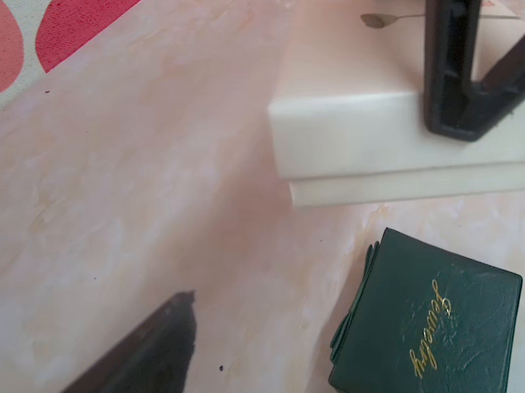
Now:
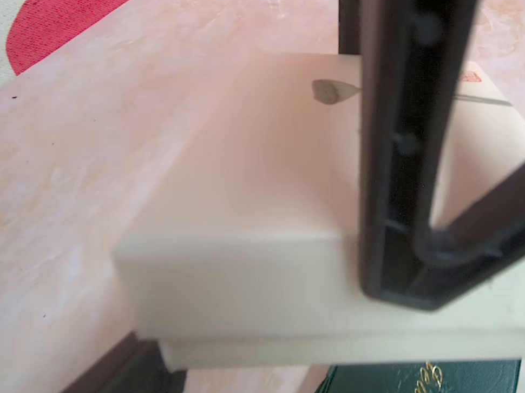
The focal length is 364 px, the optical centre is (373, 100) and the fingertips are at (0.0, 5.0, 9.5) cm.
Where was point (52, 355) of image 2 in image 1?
[106, 310]
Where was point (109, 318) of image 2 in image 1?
[152, 277]
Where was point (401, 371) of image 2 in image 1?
[414, 303]
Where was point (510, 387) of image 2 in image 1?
[511, 313]
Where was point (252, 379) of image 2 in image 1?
[283, 322]
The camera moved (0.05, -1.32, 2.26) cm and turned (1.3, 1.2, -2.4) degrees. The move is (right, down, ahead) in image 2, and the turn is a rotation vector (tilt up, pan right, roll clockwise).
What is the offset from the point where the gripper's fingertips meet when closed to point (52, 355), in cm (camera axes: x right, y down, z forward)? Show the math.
In image 1: (106, 310)
Lens distortion: small
Without the rotation = (106, 310) rotated by (-1.3, -1.2, 2.4) degrees = (81, 313)
Disparity in y = 313 - 355 = -42 px
Pixels from centre = 313 - 100 = 213 px
Depth = (focal length × move down - pixels from centre × move ahead) / disparity = (364 × (-1.32) - 213 × 2.26) / (-42) = (-480.48 - 481.38) / (-42) = -961.86 / (-42) = 22.9 cm
Right of the camera ≈ -20.2 cm
Down from the camera ≈ 15.1 cm
From the fingertips = (right, down, depth) - fingertips = (-20.2, 15.1, 22.9) - (0.0, 5.0, 9.5) = (-20.2, 10.1, 13.4) cm
Between the fingers? no
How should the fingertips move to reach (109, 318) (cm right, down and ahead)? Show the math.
In image 1: (152, 277)
Lens distortion: small
Without the rotation = (152, 277) rotated by (-1.3, -1.2, 2.4) degrees = (131, 280)
Disparity in y = 280 - 318 = -38 px
Pixels from centre = 280 - 100 = 180 px
Depth = (focal length × move down - pixels from centre × move ahead) / disparity = (364 × (-1.32) - 180 × 2.26) / (-38) = (-480.48 - 406.8) / (-38) = -887.28 / (-38) = 23.3 cm
Right of the camera ≈ -17.0 cm
Down from the camera ≈ 13.1 cm
From the fingertips = (right, down, depth) - fingertips = (-17.0, 13.1, 23.3) - (0.0, 5.0, 9.5) = (-17.0, 8.1, 13.8) cm
Between the fingers? no
